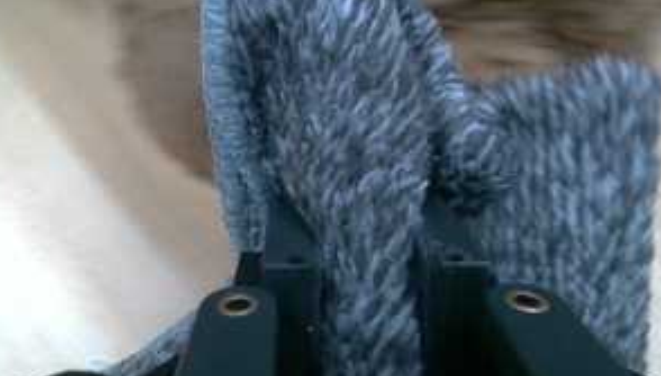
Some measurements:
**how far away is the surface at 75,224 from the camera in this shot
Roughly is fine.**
About 155 mm.

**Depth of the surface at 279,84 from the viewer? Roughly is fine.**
About 101 mm.

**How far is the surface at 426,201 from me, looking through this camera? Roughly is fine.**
About 99 mm.

